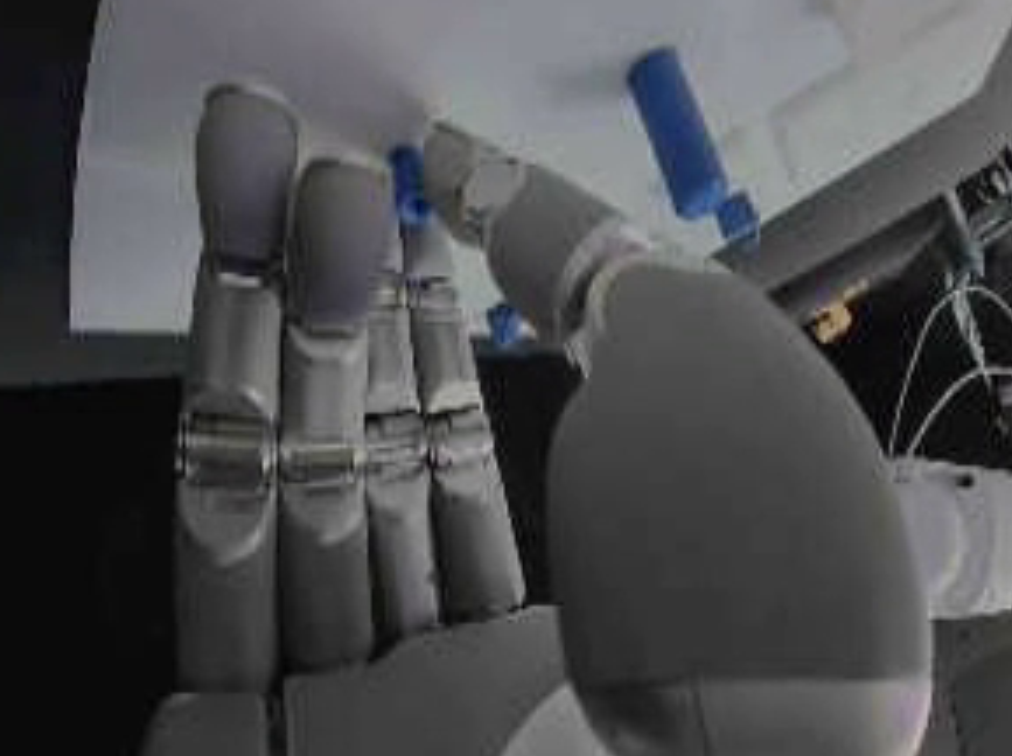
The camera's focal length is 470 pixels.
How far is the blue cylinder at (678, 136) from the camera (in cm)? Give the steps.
True span ~ 3.8 cm
Opposite edges: (648, 57), (707, 211)
Span in the image = sqrt((707 - 648)**2 + (211 - 57)**2) = 165 px
Depth = focal length * true span / span in the image = 470 * 3.8 / 165 = 10.8 cm
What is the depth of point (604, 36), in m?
0.12
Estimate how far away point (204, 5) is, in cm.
6.8
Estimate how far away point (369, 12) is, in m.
0.09
